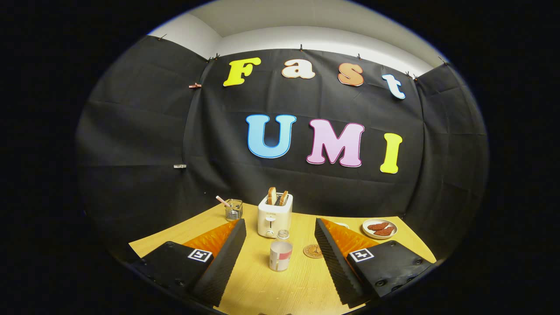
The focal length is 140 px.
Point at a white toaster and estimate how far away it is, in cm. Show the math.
Location: (274, 215)
Edge pixels: (257, 214), (291, 216)
Apparent span = sqrt((291 - 257)^2 + (216 - 214)^2) = 34 px
True span ≈ 12.4 cm
Depth = focal length * true span / apparent span = 140 * 12.4 / 34 = 51.1 cm
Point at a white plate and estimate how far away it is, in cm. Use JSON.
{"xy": [374, 221], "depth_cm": 59.8}
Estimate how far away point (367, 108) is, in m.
0.785
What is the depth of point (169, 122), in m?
0.722
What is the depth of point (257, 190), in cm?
87.6
